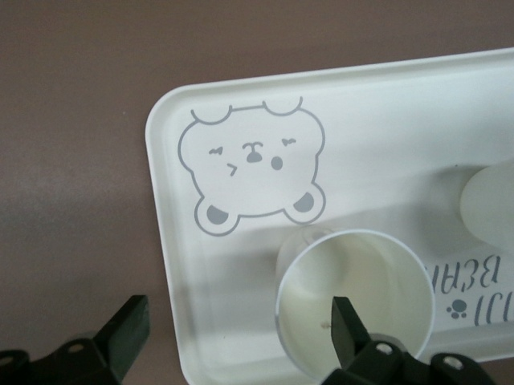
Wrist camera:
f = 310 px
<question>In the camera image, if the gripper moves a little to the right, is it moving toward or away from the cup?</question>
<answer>Toward.</answer>
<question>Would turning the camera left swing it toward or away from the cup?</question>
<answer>Away from.</answer>
